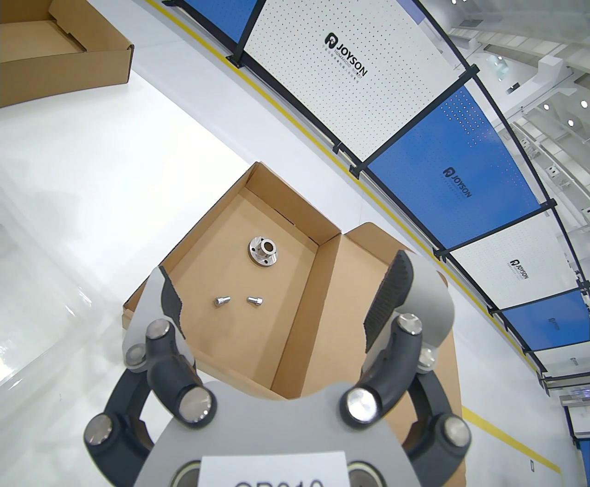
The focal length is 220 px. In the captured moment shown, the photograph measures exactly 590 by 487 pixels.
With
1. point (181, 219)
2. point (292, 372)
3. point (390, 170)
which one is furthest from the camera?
point (390, 170)

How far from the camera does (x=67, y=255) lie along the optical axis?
0.23 meters

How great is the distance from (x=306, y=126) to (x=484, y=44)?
93.30 inches

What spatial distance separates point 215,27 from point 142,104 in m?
1.59

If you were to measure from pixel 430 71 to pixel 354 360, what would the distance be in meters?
1.57

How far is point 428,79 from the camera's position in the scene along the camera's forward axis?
46.87 inches

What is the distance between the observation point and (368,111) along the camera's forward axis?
136.6 cm

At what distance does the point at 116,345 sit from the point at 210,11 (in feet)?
6.54

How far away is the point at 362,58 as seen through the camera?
1.19m

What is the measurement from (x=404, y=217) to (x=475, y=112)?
34.80 inches

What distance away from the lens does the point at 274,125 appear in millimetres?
1506

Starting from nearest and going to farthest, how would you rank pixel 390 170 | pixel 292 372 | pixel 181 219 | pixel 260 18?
pixel 292 372 < pixel 181 219 < pixel 260 18 < pixel 390 170

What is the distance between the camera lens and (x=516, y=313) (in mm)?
2186

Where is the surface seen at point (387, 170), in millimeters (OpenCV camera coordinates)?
(728, -504, 1634)

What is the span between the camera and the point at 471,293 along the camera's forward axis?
2.16m

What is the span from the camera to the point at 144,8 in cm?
134.0

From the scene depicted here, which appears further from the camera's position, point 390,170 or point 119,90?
point 390,170

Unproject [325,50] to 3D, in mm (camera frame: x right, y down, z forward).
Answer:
(205, -1053, 1193)

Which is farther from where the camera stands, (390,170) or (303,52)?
(390,170)

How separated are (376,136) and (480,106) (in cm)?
64.9

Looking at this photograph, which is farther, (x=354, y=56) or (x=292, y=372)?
(x=354, y=56)

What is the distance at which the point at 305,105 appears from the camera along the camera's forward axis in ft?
4.64

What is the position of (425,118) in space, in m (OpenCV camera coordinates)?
(0.884, -0.782, 1.389)
